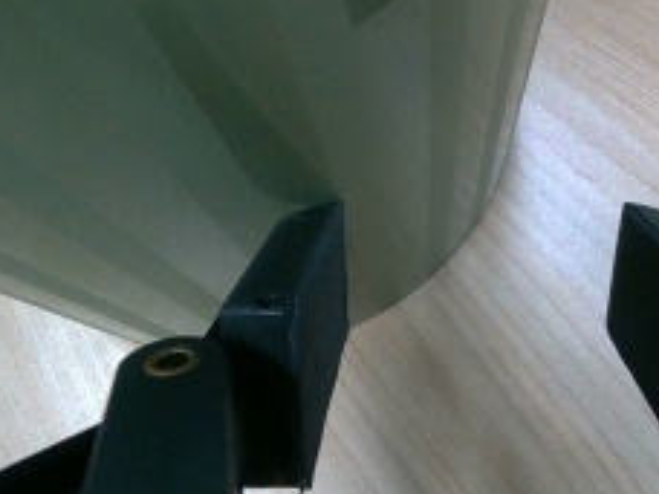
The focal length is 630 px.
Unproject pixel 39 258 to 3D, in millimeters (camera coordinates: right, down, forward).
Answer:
(-46, 2, 109)

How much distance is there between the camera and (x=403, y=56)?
0.259ft

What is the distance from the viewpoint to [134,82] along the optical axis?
7.9 centimetres

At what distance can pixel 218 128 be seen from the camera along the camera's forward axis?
0.091 meters

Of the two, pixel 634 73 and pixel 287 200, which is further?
pixel 634 73

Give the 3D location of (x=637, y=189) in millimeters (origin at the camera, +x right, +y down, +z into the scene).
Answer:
(90, -17, 172)

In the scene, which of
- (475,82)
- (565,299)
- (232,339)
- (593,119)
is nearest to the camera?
(232,339)

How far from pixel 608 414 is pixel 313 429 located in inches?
3.90

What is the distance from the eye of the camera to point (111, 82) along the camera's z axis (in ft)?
0.254

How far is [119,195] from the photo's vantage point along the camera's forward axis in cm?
9.7

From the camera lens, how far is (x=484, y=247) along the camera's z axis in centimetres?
17.4

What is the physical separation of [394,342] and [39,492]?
0.362 ft

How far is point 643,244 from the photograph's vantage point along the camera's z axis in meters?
0.089

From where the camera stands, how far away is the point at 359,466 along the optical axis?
15.7 cm

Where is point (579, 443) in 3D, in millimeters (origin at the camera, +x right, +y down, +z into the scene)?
(61, 48, 147)

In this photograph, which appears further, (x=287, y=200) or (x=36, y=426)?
(x=36, y=426)

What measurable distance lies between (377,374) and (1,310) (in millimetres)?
113

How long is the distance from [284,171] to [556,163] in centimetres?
11.8

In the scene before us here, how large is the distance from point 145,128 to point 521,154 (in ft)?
0.423

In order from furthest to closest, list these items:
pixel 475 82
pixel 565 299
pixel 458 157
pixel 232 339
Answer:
pixel 565 299, pixel 458 157, pixel 475 82, pixel 232 339

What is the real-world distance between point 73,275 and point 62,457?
40mm

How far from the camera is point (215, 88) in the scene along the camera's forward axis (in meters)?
0.084

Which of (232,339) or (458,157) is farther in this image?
(458,157)
